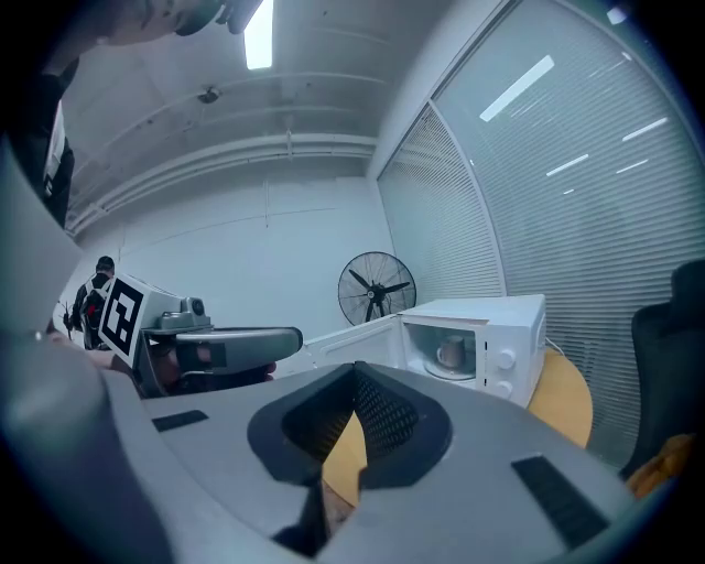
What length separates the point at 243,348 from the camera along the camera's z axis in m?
0.113

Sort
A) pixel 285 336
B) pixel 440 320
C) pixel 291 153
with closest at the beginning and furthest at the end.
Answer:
pixel 285 336 → pixel 440 320 → pixel 291 153

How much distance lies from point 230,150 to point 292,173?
807mm

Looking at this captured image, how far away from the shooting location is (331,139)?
147.0 centimetres

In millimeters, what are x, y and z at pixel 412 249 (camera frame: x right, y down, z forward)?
(542, -296, 1480)

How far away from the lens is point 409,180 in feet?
4.329

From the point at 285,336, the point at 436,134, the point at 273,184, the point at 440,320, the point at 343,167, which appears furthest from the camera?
the point at 343,167

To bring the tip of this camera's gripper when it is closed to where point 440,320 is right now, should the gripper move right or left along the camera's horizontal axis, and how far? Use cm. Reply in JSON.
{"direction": "right", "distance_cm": 25.9}

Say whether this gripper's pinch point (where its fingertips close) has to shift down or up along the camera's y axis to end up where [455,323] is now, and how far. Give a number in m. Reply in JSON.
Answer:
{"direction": "down", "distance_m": 0.060}

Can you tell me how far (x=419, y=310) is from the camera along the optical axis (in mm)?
600

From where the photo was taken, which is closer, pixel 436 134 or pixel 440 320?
pixel 440 320

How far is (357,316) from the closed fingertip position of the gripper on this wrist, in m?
1.546

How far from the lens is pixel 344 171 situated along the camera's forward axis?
2025 mm

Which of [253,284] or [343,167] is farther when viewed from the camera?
[343,167]

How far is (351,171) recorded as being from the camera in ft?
6.716

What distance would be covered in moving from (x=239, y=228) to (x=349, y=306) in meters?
1.524

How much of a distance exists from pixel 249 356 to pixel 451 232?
1259 mm

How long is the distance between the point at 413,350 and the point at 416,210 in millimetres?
1170

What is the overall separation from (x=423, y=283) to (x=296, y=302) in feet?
4.140

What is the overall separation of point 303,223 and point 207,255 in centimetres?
117.3

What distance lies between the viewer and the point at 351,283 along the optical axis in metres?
1.604

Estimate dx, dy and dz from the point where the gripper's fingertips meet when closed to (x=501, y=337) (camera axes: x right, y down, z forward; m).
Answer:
(0.312, 0.063, 0.161)

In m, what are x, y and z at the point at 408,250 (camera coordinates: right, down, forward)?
(0.521, -0.297, 1.547)

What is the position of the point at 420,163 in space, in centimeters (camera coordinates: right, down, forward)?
(54.0, -96.3, 114.2)

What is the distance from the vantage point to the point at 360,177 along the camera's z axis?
2050 millimetres

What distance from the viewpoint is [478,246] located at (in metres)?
0.856

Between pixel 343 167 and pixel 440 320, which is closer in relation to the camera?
pixel 440 320
